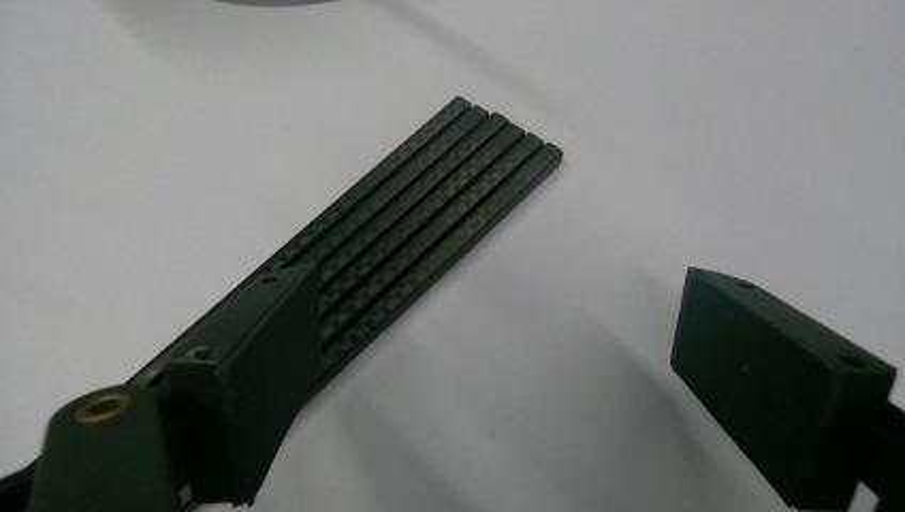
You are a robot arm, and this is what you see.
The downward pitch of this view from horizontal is 62 deg.
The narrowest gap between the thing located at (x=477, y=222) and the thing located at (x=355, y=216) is 19mm.
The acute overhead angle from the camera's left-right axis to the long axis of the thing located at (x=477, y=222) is 47 deg.
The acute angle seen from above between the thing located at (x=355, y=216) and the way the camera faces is 47 deg.
